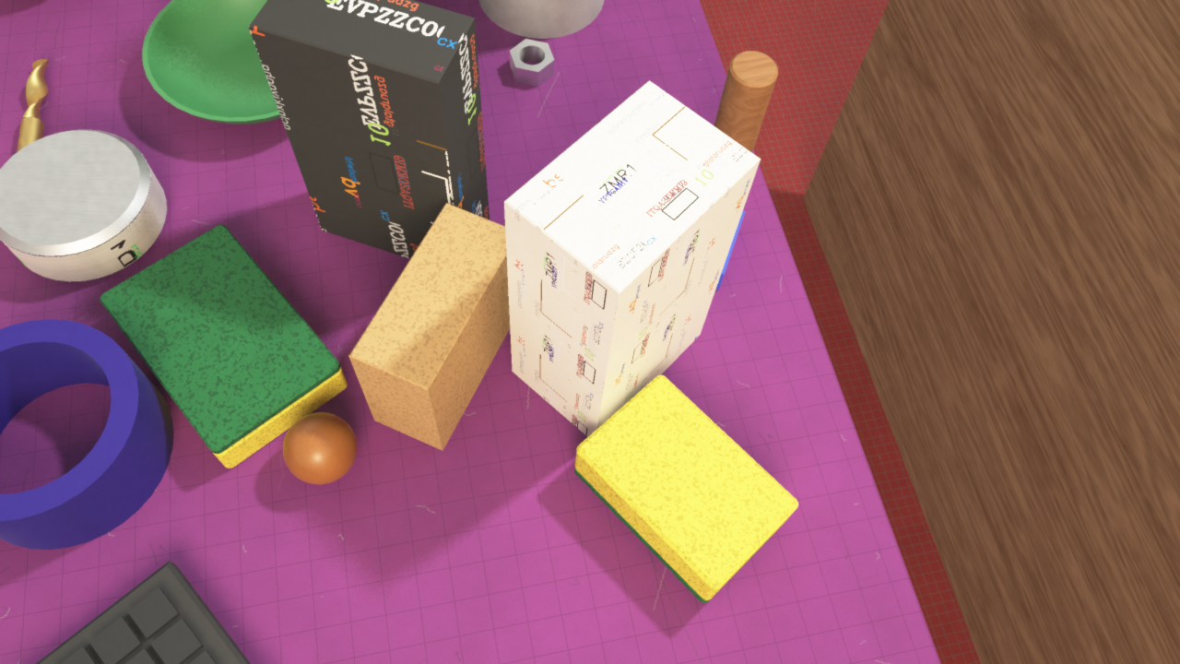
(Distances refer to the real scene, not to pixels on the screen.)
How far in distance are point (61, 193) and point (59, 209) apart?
0.036 ft

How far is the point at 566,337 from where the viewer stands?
41.2 centimetres

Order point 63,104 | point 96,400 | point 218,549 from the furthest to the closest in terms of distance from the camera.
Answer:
point 63,104, point 96,400, point 218,549

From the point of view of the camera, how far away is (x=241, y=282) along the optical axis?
48.7 cm

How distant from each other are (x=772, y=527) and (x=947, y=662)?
2.489ft

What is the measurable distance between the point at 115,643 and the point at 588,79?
1.366ft

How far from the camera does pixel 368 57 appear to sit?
0.39 metres

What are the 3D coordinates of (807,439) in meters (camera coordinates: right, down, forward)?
(0.116, 0.057, 0.492)

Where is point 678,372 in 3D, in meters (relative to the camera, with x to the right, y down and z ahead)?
(0.048, 0.022, 0.507)

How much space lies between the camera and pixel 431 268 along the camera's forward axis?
438 mm

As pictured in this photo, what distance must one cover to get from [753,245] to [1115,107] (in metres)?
0.38

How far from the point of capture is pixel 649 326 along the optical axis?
0.41 m

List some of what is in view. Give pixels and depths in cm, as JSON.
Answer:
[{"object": "cylinder", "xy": [746, 97], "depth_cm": 50.7}]

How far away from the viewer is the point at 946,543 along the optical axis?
1.09m

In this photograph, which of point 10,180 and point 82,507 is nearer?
point 82,507

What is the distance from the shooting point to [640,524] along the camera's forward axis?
17.47 inches

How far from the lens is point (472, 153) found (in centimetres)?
46.9

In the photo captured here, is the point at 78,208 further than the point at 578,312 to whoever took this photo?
Yes
